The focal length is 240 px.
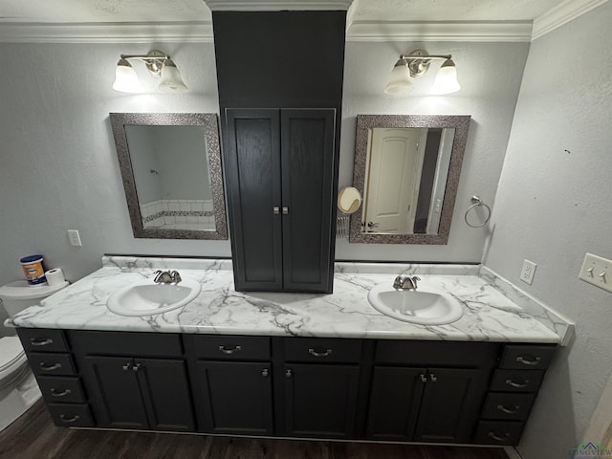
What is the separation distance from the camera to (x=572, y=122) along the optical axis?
1.04 meters

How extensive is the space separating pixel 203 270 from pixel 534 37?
2358 mm

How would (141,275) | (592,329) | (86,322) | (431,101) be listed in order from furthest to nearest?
1. (141,275)
2. (431,101)
3. (86,322)
4. (592,329)

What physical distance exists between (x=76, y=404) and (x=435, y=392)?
1935 millimetres

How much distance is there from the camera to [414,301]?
1.49m

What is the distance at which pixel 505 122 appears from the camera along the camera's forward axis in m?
1.40

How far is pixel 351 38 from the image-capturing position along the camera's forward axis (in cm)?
133

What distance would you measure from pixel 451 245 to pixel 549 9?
1253 mm

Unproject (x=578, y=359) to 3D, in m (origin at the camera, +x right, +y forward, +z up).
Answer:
(1.15, 1.02, -0.55)

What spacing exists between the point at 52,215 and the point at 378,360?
226 cm

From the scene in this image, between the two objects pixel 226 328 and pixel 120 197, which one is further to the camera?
pixel 120 197

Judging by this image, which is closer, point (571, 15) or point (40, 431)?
point (571, 15)

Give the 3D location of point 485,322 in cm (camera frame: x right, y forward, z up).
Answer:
(87, 117, -45)

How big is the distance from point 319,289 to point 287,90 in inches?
41.0

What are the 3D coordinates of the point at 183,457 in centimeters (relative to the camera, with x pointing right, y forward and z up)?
(-68, 134, -127)

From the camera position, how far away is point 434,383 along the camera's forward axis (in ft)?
3.96

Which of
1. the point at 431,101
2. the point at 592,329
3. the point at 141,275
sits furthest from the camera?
the point at 141,275

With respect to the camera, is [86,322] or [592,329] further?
[86,322]

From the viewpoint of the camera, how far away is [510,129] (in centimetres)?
141

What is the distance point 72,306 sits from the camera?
128 cm

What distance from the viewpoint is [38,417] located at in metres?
1.54

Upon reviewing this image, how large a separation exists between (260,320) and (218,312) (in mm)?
238

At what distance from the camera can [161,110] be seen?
1.47m
